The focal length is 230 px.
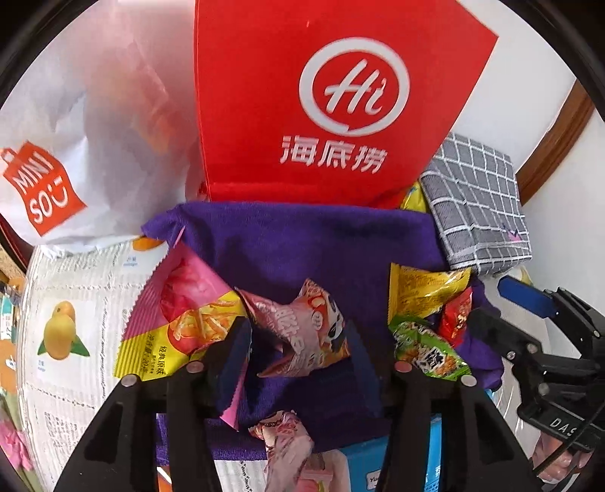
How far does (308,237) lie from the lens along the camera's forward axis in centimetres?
23.5

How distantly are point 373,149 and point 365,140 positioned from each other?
13 mm

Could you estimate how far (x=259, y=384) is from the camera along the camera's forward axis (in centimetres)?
16.1

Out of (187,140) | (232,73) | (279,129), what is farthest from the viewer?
(187,140)

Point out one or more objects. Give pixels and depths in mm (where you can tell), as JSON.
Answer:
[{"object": "panda pack", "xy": [302, 333], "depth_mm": 131}, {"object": "strip pack", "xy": [286, 450]}, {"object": "purple towel", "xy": [302, 241], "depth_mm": 234}]

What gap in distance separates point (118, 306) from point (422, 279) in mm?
292

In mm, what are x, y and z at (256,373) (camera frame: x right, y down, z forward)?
(-33, 86, 165)

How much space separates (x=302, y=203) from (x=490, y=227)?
0.926 feet

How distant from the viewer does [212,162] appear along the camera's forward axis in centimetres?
17.5

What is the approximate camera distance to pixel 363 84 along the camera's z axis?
0.124 meters

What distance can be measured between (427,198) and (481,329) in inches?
7.72

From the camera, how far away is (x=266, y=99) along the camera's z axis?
13.2 cm

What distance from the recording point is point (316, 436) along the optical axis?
5.16 inches

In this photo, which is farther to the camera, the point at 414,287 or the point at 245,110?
the point at 414,287

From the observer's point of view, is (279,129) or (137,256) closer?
(279,129)

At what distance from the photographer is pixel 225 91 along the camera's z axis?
12.0 centimetres

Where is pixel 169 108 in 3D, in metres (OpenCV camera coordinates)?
(-0.118, -0.141, 0.155)

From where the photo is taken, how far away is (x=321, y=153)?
183 mm
